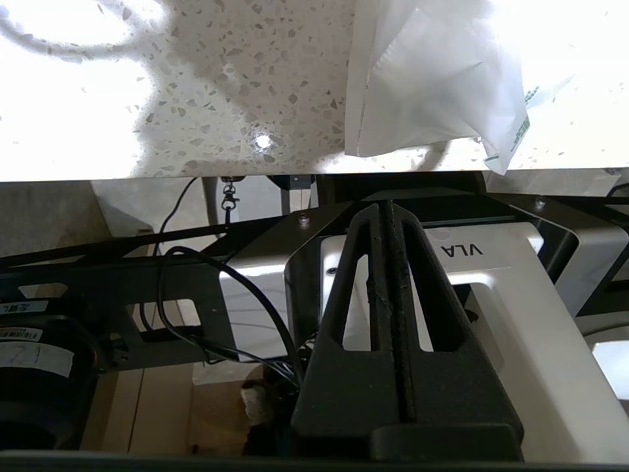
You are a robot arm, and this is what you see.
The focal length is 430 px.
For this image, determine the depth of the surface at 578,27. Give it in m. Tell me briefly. I'd say 0.160 m.
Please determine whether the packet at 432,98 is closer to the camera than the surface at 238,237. Yes.
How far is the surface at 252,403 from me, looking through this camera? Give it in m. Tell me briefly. Roughly 2.191 m from the viewpoint.
